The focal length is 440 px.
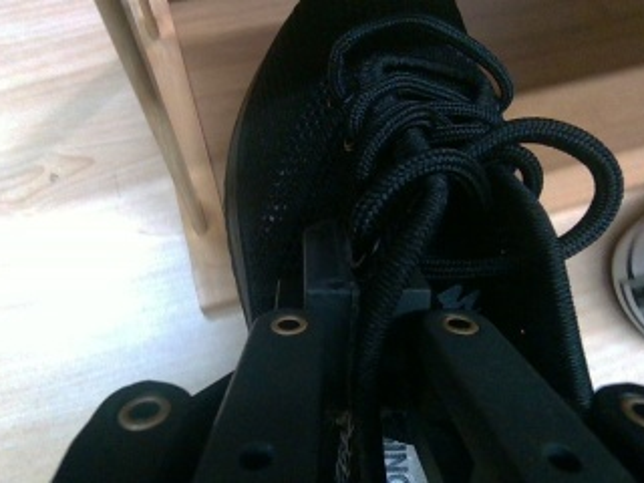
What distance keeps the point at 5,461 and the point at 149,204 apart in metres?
0.125

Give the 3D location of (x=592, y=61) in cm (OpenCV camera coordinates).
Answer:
(17.4, -11.6, 28.6)

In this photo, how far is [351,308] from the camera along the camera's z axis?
81 mm

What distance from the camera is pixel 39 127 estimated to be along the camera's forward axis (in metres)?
0.235

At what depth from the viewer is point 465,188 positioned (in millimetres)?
97

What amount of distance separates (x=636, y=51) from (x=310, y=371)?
1.120 ft

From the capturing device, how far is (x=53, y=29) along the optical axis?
266 millimetres

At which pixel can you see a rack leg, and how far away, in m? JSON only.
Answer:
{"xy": [174, 151], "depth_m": 0.152}

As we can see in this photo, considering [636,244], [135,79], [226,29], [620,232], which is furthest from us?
[226,29]

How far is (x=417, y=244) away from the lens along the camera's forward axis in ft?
0.276

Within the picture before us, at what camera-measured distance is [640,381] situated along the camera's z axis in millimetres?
205

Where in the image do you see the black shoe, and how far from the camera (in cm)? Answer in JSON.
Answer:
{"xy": [304, 151], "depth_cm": 11.5}

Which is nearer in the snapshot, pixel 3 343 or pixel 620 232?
pixel 3 343

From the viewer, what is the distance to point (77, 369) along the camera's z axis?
18.6 cm

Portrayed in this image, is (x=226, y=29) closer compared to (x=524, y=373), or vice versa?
(x=524, y=373)

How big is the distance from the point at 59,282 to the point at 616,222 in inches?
11.30

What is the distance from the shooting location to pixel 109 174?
0.226 metres

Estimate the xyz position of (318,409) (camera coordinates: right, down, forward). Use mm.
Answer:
(0, 22, 56)

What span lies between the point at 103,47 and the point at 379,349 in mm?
271
